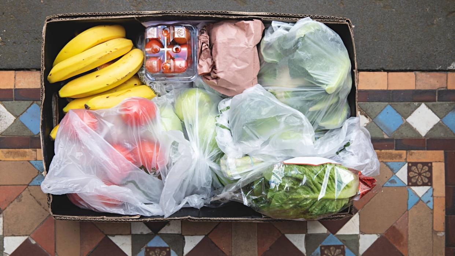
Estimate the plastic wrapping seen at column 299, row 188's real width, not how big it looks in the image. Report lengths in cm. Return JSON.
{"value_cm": 10.8}

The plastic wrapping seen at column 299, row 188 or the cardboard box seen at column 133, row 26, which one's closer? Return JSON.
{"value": "plastic wrapping"}

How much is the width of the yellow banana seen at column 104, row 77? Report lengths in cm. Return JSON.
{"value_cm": 4.1}

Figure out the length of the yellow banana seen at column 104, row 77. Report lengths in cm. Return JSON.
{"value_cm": 17.5}

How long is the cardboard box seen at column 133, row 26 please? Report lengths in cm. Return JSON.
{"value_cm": 61.7}

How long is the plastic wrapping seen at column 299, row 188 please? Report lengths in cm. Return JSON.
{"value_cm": 28.3}

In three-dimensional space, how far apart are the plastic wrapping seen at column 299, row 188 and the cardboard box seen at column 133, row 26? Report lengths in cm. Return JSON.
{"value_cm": 46.8}

